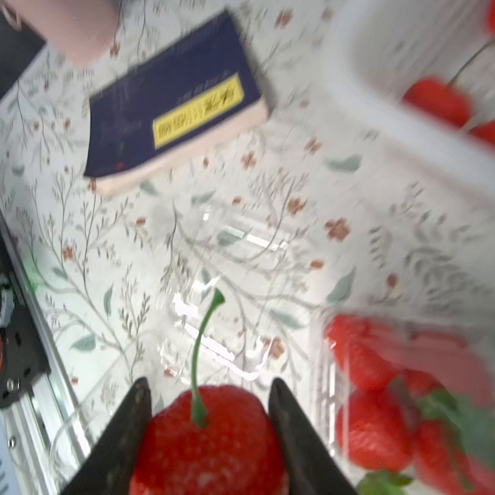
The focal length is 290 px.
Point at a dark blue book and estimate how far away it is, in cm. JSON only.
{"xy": [187, 101], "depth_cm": 28.3}
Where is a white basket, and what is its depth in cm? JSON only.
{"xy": [405, 15], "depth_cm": 16.1}
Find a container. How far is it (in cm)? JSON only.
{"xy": [475, 359], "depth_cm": 17.0}
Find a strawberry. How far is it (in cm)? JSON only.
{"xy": [372, 435], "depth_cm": 15.6}
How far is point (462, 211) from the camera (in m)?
0.195
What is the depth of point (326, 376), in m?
0.205
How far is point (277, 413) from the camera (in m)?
0.082
